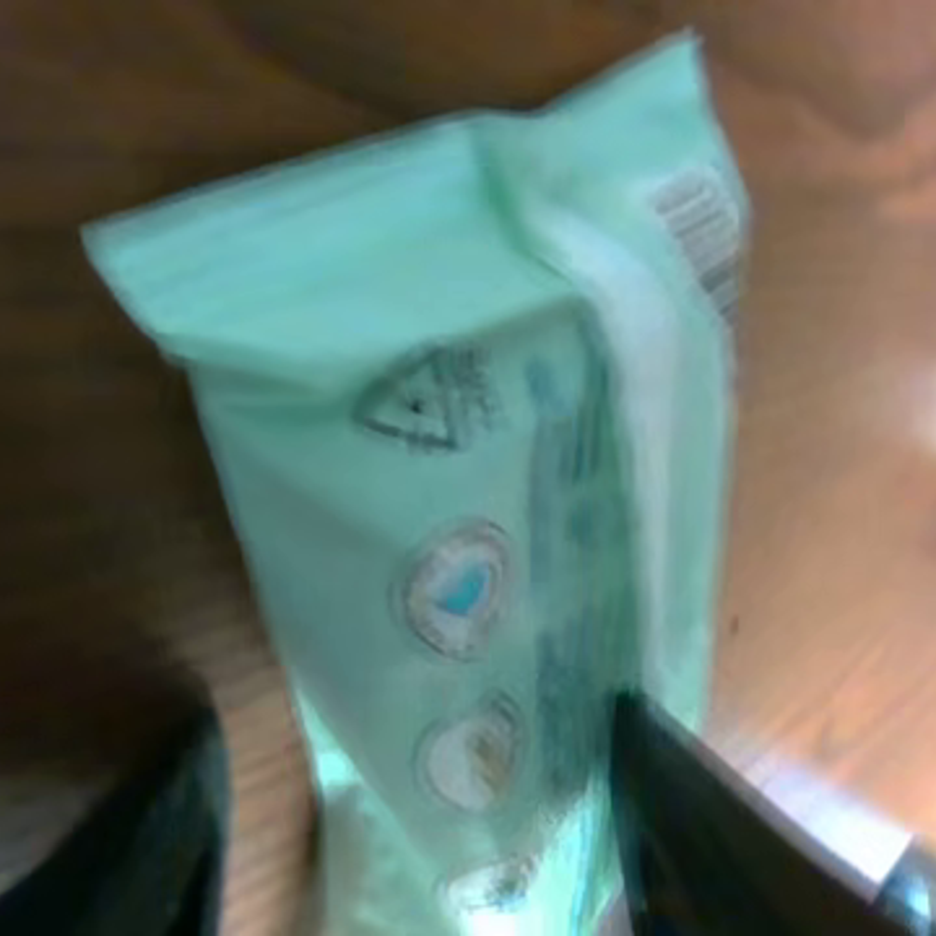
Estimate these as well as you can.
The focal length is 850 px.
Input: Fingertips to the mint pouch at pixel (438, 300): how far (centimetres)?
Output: 5.3 cm
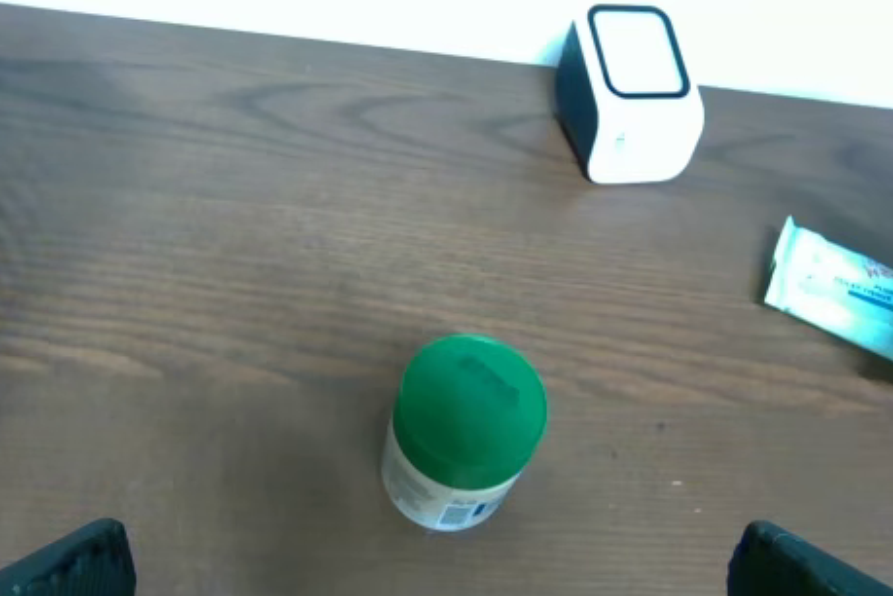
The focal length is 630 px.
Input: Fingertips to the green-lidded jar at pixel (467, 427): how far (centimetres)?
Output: 17.0 cm
